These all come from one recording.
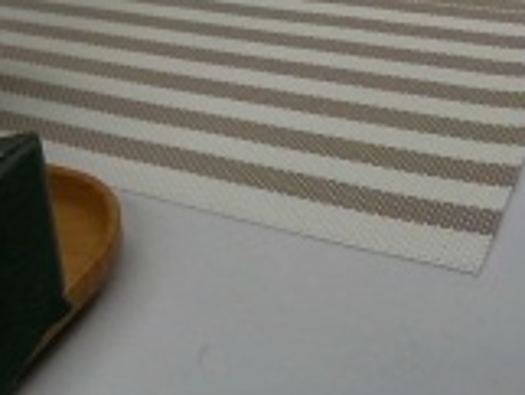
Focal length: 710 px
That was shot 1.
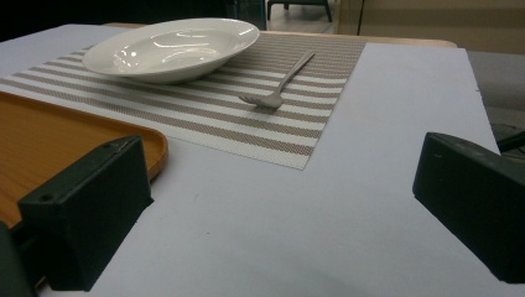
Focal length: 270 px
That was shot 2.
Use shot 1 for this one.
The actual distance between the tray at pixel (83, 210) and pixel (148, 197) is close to 22 mm.
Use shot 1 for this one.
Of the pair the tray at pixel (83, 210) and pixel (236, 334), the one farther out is the tray at pixel (83, 210).
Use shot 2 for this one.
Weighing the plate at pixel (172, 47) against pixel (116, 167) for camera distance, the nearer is pixel (116, 167).
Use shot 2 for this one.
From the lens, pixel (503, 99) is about 1541 mm away.
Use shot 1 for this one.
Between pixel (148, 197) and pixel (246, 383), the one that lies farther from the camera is pixel (148, 197).
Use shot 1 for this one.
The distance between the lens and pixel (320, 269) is 197 mm.
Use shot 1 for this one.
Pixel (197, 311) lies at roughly 193 mm from the camera.
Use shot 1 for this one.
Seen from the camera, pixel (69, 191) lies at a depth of 228 mm.
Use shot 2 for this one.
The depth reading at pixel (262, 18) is 2057 mm.
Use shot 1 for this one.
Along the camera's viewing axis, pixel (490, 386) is 157 mm out.
